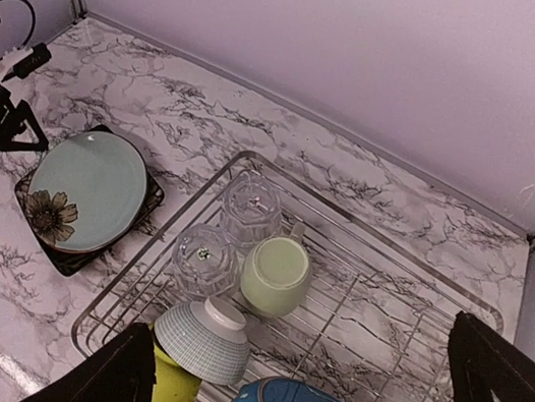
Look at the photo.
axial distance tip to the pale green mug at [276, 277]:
186 millimeters
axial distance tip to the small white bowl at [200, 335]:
135 millimeters
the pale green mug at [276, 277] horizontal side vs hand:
Left
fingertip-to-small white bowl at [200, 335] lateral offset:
92 millimeters left
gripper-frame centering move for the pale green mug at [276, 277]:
21 millimeters left and 154 millimeters down
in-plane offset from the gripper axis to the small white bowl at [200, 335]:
92 millimeters left and 187 millimeters down
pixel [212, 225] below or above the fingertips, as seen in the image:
Above
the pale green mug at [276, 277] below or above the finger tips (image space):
Above
